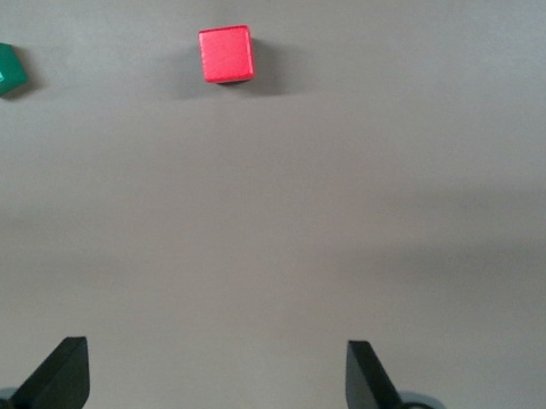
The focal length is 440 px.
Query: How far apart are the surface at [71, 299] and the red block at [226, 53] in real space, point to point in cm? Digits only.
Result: 40.2
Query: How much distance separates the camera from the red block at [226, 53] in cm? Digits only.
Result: 44.4
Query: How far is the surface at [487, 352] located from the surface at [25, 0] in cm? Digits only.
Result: 74.1
